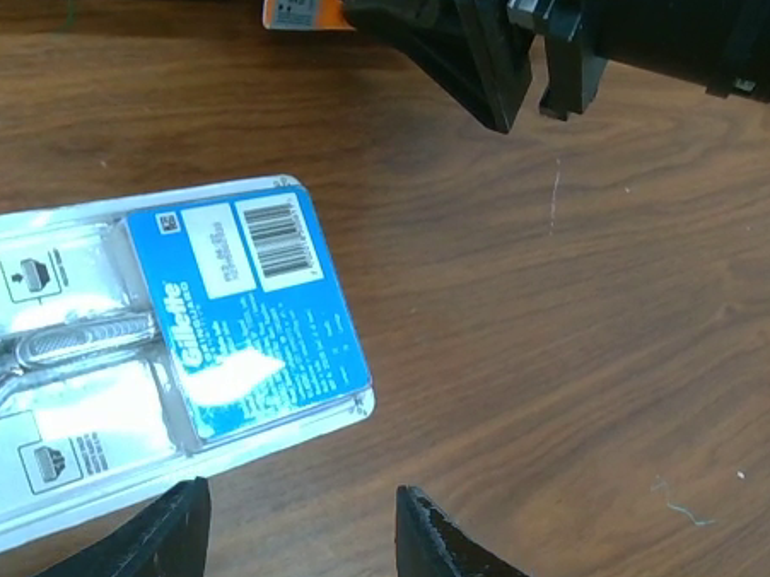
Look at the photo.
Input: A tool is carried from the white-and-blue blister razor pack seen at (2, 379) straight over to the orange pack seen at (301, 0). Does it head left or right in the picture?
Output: Right
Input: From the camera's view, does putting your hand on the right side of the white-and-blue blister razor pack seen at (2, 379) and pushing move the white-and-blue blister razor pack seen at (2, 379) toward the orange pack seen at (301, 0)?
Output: No
